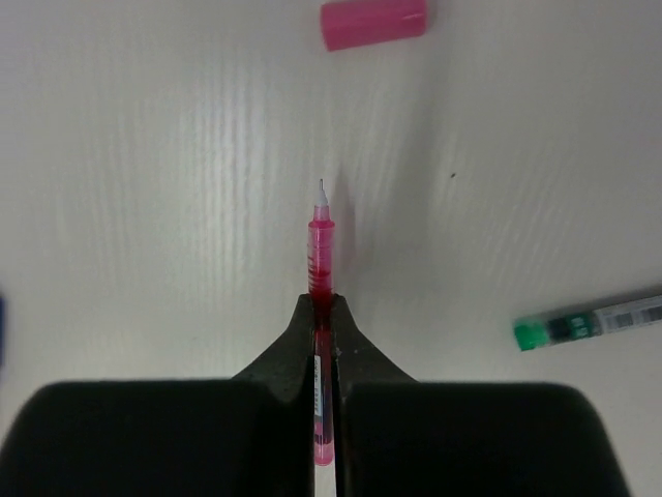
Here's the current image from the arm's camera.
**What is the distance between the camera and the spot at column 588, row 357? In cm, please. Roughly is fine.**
16

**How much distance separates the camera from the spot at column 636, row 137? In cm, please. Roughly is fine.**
13

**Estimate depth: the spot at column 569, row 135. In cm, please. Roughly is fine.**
13

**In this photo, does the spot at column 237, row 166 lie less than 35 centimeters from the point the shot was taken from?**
Yes.

